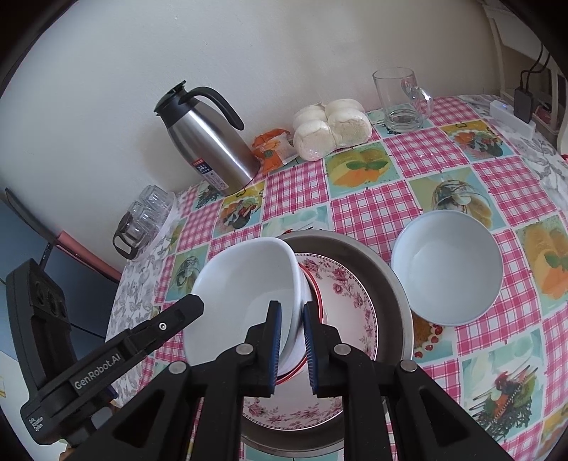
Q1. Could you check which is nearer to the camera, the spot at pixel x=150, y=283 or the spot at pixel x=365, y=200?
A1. Between the spot at pixel x=150, y=283 and the spot at pixel x=365, y=200, the one closer to the camera is the spot at pixel x=365, y=200.

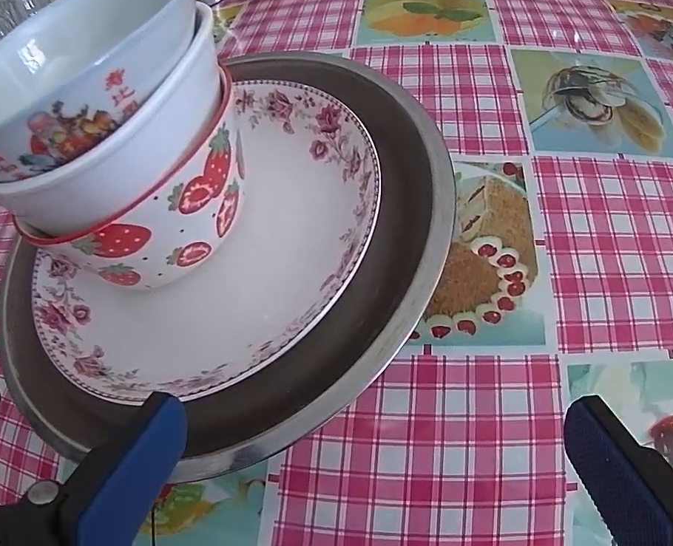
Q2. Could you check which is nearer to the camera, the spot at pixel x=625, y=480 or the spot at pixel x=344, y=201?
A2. Between the spot at pixel x=625, y=480 and the spot at pixel x=344, y=201, the one closer to the camera is the spot at pixel x=625, y=480.

